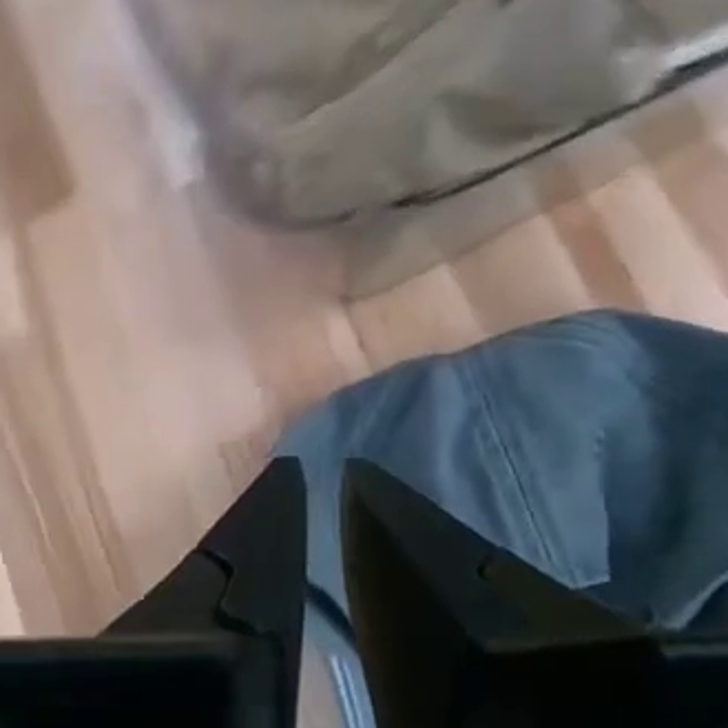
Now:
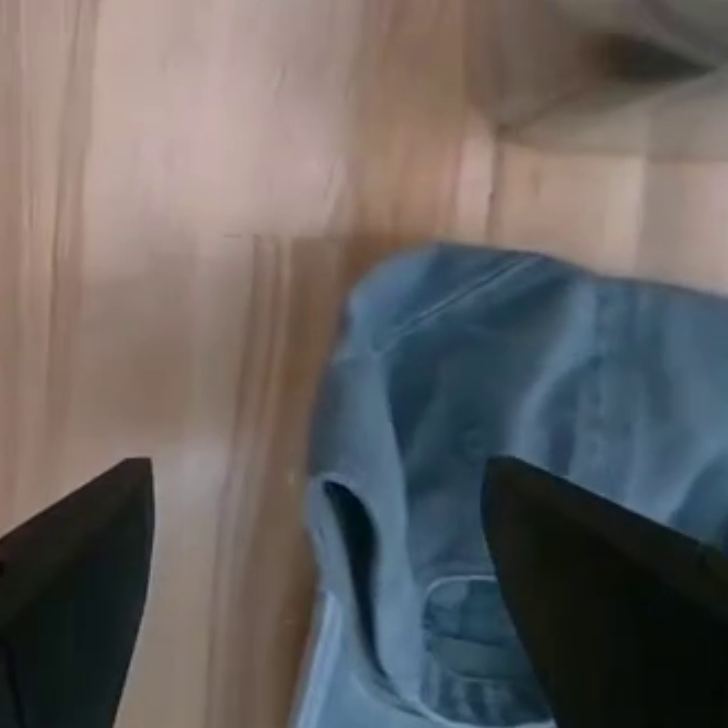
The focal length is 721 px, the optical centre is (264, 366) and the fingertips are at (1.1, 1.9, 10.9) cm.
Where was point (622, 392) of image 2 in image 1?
[505, 421]
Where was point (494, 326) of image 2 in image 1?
[398, 424]
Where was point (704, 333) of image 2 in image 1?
[544, 351]
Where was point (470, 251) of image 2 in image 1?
[358, 385]
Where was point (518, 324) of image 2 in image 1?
[410, 413]
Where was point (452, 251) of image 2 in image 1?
[346, 392]
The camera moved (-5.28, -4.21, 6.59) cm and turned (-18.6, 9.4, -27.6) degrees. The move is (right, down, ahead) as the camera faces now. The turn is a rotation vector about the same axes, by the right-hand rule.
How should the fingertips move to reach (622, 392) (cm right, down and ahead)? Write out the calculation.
In image 1: (505, 421)
Lens distortion: small
Without the rotation = (505, 421) rotated by (18.6, -9.4, 27.6) degrees = (388, 270)
Disparity in x = 388 − 622 = -234 px
Pixels from centre = 388 − 264 = 124 px
Depth = (focal length × move right − pixels from centre × move ahead) / disparity = (721 × (-5.28) − 124 × 6.59) / (-234) = (-3806.88 − 817.16) / (-234) = -4624.04 / (-234) = 19.8 cm
Right of the camera = (x − centre x) × depth / focal length = (622 − 264) × 19.8 / 721 = 9.8 cm
Down from the camera = (y − centre y) × depth / focal length = (392 − 366) × 19.8 / 721 = 0.7 cm
From the fingertips = (right, down, depth) − fingertips = (9.8, 0.7, 19.8) − (1.1, 1.9, 10.9) = (8.7, -1.2, 8.9) cm
If I closed now, would that point be between the fingertips? no
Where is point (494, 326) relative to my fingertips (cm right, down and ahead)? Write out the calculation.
In image 1: (398, 424)
Lens distortion: small
Without the rotation = (398, 424) rotated by (18.6, -9.4, 27.6) degrees = (297, 224)
Disparity in x = 297 − 494 = -197 px
Pixels from centre = 297 − 264 = 33 px
Depth = (focal length × move right − pixels from centre × move ahead) / disparity = (721 × (-5.28) − 33 × 6.59) / (-197) = (-3806.88 − 217.47) / (-197) = -4024.35 / (-197) = 20.4 cm
Right of the camera = (x − centre x) × depth / focal length = (494 − 264) × 20.4 / 721 = 6.5 cm
Down from the camera = (y − centre y) × depth / focal length = (326 − 366) × 20.4 / 721 = -1.1 cm
From the fingertips = (right, down, depth) − fingertips = (6.5, -1.1, 20.4) − (1.1, 1.9, 10.9) = (5.4, -3.0, 9.5) cm
If I closed now, would that point be between the fingertips? no
